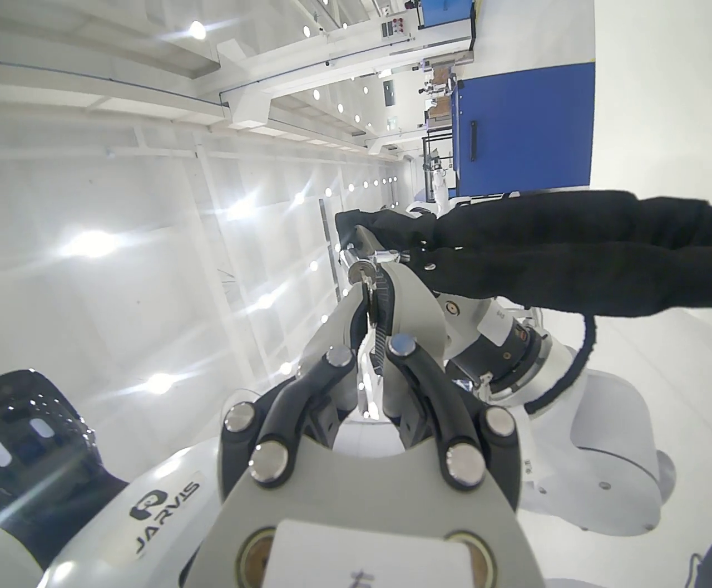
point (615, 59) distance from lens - 37 centimetres.
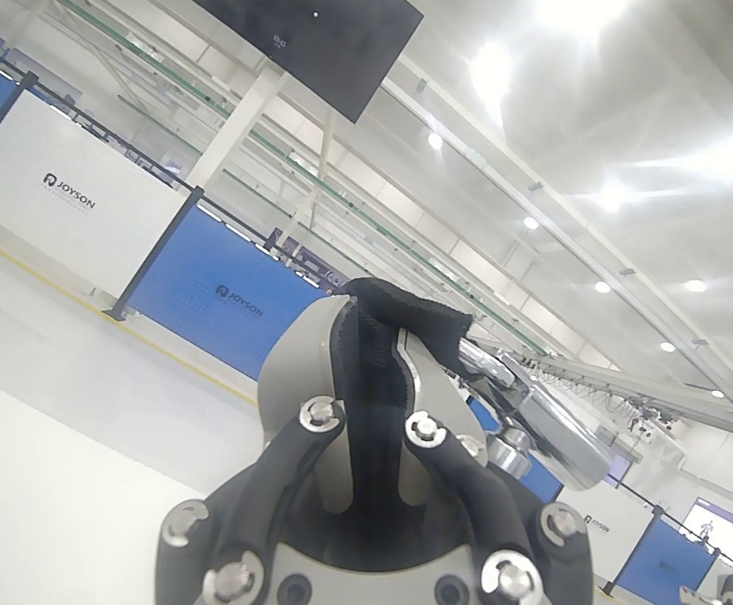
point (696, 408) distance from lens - 550 centimetres.
